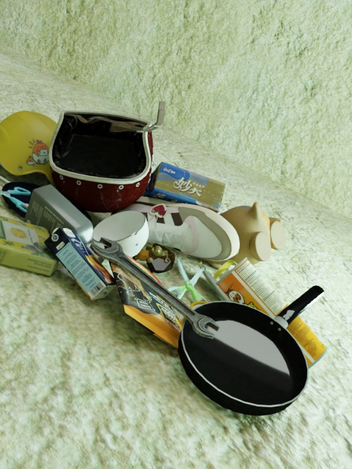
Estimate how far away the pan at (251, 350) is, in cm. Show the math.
Opposite edges: (180, 360), (307, 360)
Actual size parallel to the image plane ~ 20.6 cm
Apparent size = 307 - 180 = 127 px
Focal length ~ 600 px
Distance = focal length * actual size / apparent size = 600 * 20.6 / 127 = 97.3 cm
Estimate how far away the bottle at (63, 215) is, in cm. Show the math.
Opposite edges: (29, 198), (93, 233)
Actual size parallel to the image plane ~ 13.0 cm
Apparent size = sqrt((93 - 29)**2 + (233 - 198)**2) = 73 px
Distance = focal length * actual size / apparent size = 600 * 13.0 / 73 = 106.8 cm
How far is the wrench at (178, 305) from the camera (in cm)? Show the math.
Opposite edges: (93, 241), (214, 337)
Actual size parallel to the image plane ~ 25.0 cm
Apparent size = sqrt((214 - 93)**2 + (337 - 241)**2) = 154 px
Distance = focal length * actual size / apparent size = 600 * 25.0 / 154 = 97.4 cm
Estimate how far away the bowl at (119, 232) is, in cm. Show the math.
Opposite edges: (92, 233), (149, 233)
Actual size parallel to the image plane ~ 11.2 cm
Apparent size = 149 - 92 = 57 px
Distance = focal length * actual size / apparent size = 600 * 11.2 / 57 = 117.9 cm
